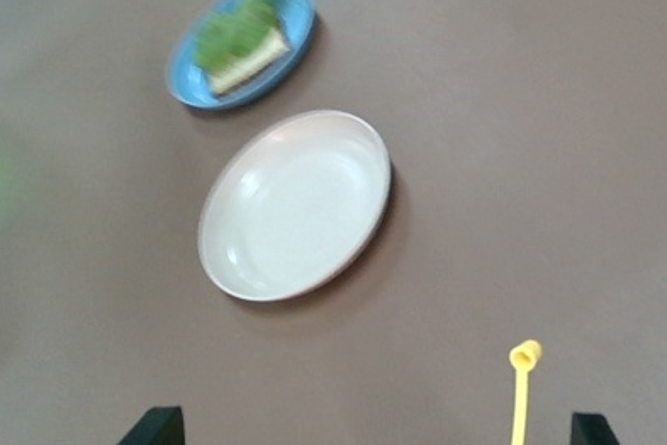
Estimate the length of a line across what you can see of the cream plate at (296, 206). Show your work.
Actual span ~ 19.8 cm
Edges: (217, 285), (373, 129)
Apparent span = sqrt((373 - 217)**2 + (285 - 129)**2) = 221 px
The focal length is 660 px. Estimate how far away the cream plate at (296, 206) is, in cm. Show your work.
Depth = focal length * actual span / apparent span = 660 * 19.8 / 221 = 59.1 cm
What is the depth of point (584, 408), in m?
0.42
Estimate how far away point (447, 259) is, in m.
0.53
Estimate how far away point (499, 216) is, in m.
0.53
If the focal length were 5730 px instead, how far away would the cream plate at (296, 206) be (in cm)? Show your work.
Depth = focal length * actual span / apparent span = 5730 * 19.8 / 221 = 513.4 cm
